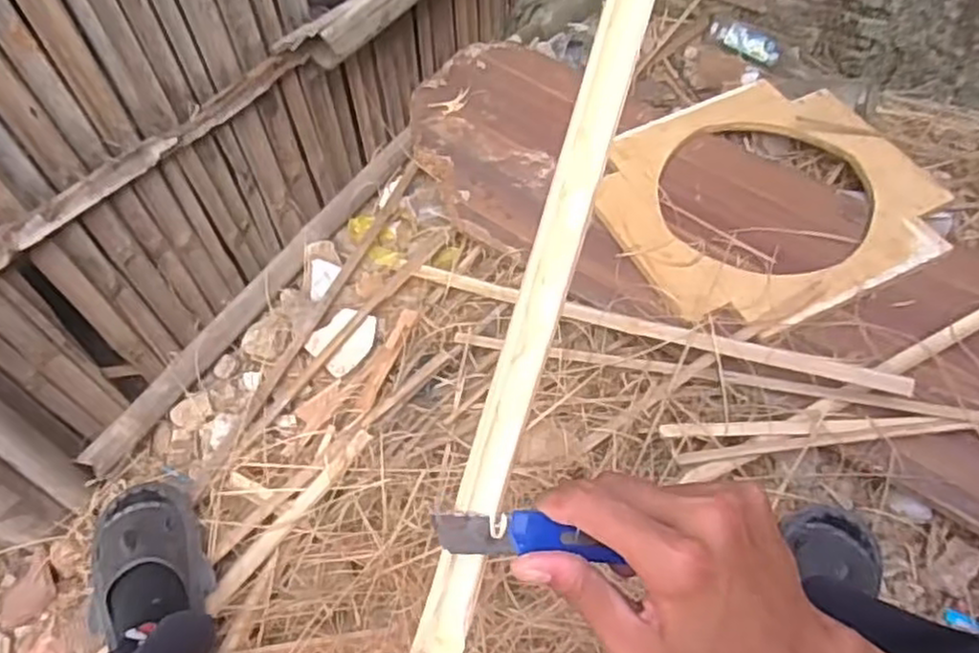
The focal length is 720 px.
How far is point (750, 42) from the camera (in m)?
1.425
